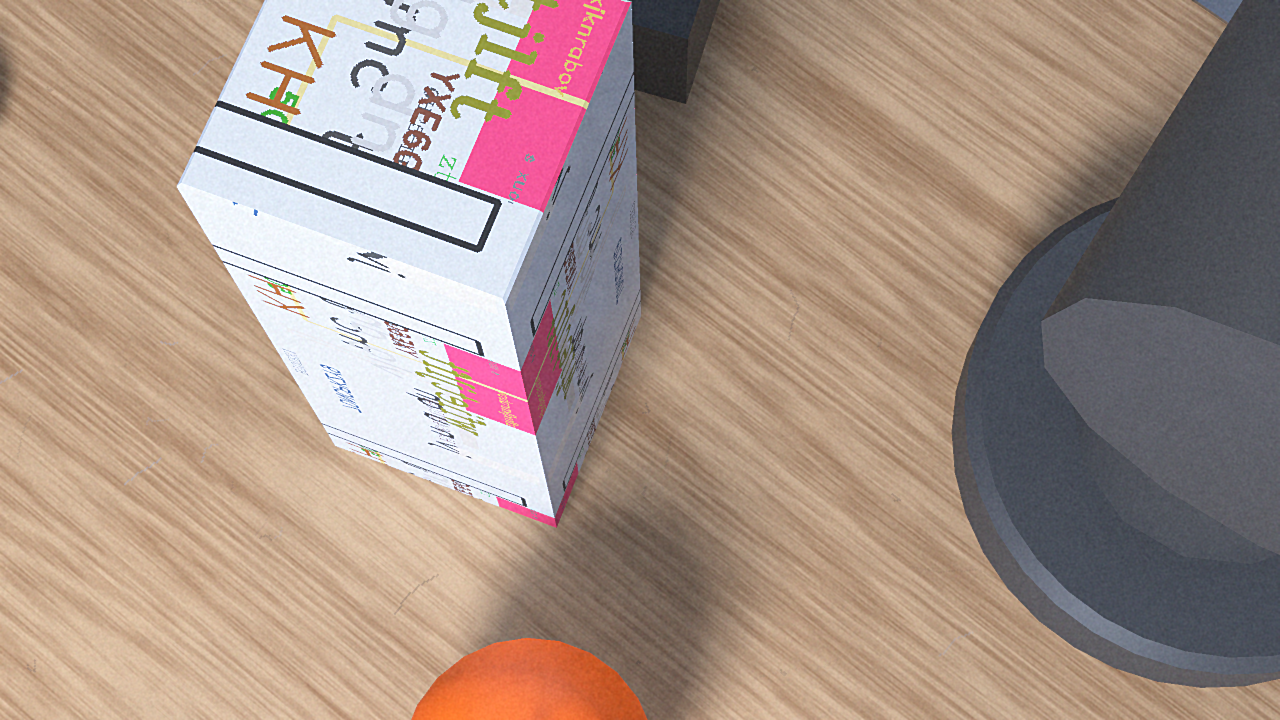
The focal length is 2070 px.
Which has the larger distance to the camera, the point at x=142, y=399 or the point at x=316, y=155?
the point at x=142, y=399
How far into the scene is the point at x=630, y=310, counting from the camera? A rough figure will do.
59 centimeters
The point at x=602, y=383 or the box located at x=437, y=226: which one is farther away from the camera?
the point at x=602, y=383
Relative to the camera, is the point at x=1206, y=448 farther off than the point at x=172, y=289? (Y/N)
N
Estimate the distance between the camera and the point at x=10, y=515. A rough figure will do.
61 centimeters
